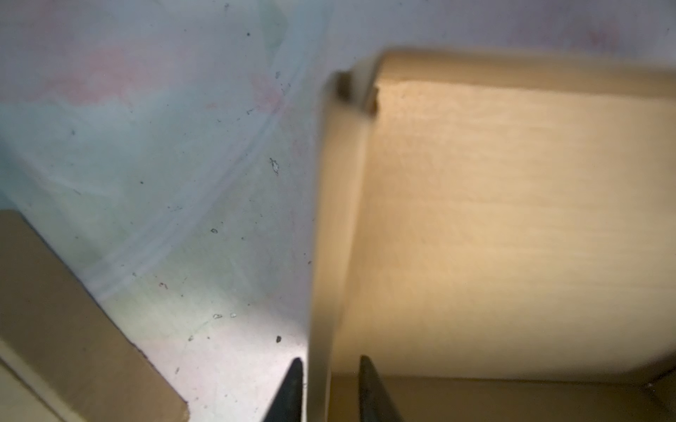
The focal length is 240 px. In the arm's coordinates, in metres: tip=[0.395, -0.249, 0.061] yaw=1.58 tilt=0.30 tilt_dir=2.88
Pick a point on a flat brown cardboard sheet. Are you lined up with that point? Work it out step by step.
Flat brown cardboard sheet: at (55, 310)
Where the gripper would land: (319, 305)
Offset right in the picture ≈ -0.129 m
Offset up in the picture ≈ 0.012 m (as if seen from straight overhead; perspective puts the point's pixel below the landing spot)
Picture right, in the arm's axes = (cos(yaw), sin(yaw)) = (cos(1.58), sin(1.58)) = (-0.009, 1.000)
Picture up, in the arm's axes = (-sin(yaw), cos(yaw)) = (-1.000, -0.009)
Move = offset right × picture right + offset up × picture up = -0.129 × (-0.009, 1.000) + 0.012 × (-1.000, -0.009) = (-0.011, -0.129) m
Goal = tip + move = (0.395, -0.249) + (-0.011, -0.129) = (0.384, -0.378) m
Length of the move = √((-0.011)² + (-0.129)²) = 0.129 m
Lined up (within 0.02 m)? 0.129 ≥ 0.02, so no
